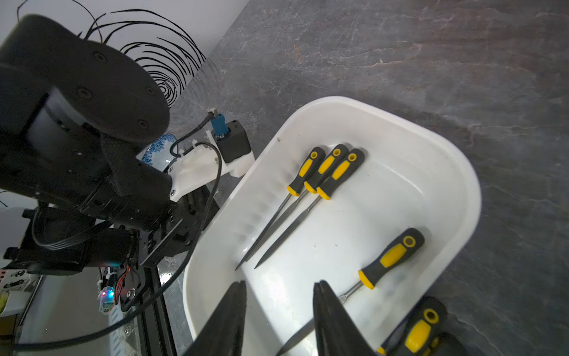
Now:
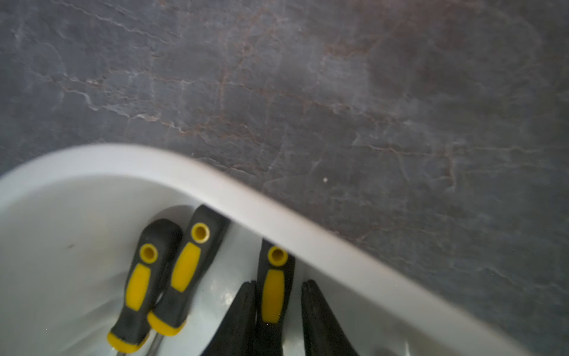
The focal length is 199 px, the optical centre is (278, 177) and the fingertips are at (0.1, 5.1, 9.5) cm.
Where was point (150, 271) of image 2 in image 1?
[312, 162]
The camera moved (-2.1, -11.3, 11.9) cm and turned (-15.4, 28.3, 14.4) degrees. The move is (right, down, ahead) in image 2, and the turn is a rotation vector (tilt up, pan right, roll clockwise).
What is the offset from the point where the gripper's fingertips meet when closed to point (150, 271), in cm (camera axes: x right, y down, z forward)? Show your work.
Same point in image 1: (312, 162)
Lens distortion: small
Without the rotation = (312, 162) rotated by (15.4, -28.3, -14.4) degrees = (197, 107)
Parallax in y = 107 - 271 = -164 px
Pixels from centre = 107 - 177 = -70 px
Depth = (focal length · move down - pixels from centre · move ahead) / parallax = (199 · (-11.3) - (-70) · 11.9) / (-164) = (-2248.7 - (-833)) / (-164) = -1415.7 / (-164) = 8.6 cm
Right of the camera ≈ -5.6 cm
Down from the camera ≈ 3.8 cm
From the fingertips = (right, down, depth) - fingertips = (-5.6, 3.8, 8.6) - (0.1, 5.1, 9.5) = (-5.7, -1.3, -0.9) cm
Is that point where the fingertips would close? no
